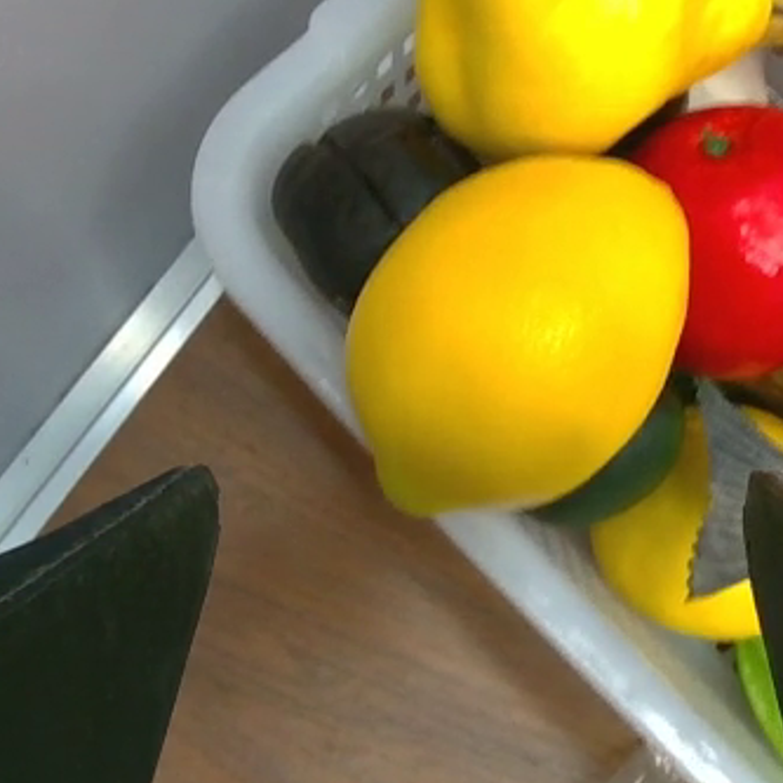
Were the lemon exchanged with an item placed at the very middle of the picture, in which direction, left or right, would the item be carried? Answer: Right
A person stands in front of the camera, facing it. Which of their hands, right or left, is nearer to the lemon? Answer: Left
